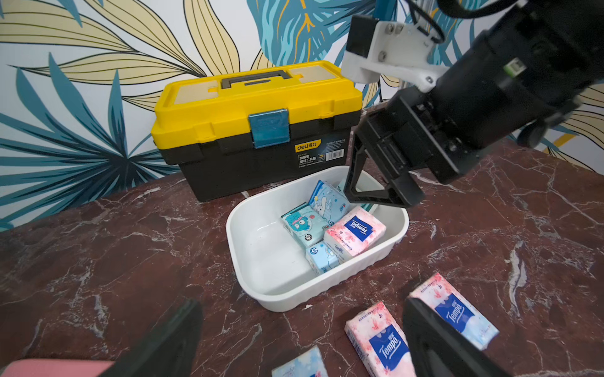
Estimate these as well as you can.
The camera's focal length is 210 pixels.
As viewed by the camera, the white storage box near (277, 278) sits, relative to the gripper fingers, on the left.
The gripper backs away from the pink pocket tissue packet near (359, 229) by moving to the left.
